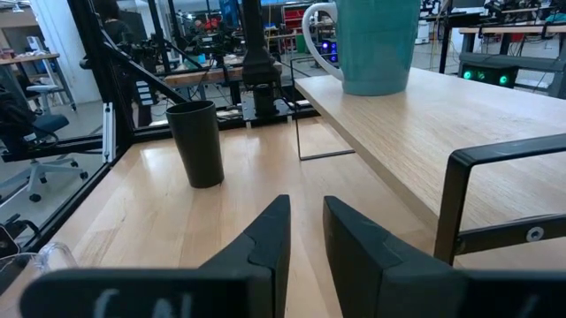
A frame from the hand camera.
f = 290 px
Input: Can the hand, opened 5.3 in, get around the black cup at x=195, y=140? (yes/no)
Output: yes
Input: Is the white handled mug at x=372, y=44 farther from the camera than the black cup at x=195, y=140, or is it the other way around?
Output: the black cup
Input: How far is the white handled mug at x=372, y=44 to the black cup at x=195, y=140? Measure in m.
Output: ~0.288 m
